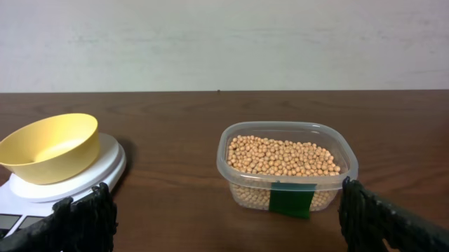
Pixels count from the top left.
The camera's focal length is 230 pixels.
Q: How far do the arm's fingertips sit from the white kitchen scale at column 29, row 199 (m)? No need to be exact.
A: 0.32 m
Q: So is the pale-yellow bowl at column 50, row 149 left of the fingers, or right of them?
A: left
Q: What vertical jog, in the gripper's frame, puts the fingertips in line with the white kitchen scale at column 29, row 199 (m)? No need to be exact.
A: down: 0.13 m
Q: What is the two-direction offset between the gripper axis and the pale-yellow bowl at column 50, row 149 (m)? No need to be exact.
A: left: 0.26 m; down: 0.10 m
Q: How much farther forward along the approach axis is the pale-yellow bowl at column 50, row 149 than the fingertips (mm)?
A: 221 mm
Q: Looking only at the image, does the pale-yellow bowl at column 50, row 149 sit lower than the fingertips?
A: no
